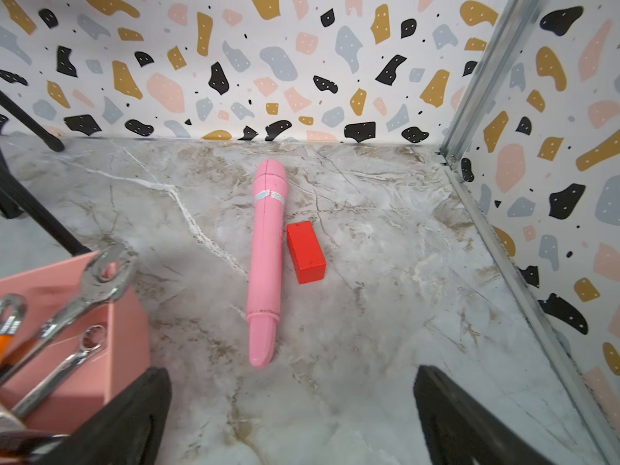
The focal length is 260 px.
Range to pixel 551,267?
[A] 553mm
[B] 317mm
[B] 317mm

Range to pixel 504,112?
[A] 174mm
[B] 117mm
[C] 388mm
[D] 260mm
[C] 388mm

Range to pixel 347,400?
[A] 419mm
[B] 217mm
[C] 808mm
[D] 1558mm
[B] 217mm

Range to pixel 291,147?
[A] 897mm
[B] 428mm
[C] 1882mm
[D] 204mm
[B] 428mm

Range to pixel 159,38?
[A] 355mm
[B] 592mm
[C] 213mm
[A] 355mm

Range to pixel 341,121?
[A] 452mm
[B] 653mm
[A] 452mm

